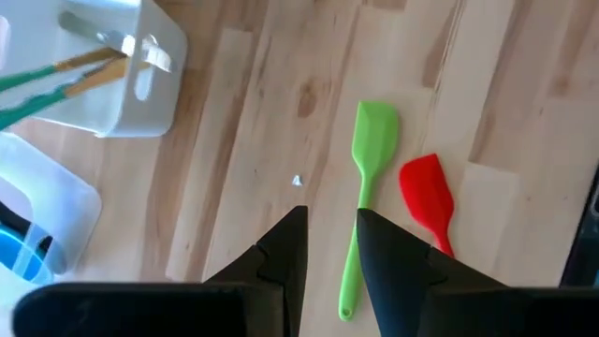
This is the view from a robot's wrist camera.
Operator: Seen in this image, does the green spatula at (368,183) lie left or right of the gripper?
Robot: right
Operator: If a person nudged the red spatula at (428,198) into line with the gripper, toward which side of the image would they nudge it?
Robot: left
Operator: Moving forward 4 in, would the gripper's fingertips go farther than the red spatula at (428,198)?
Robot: no
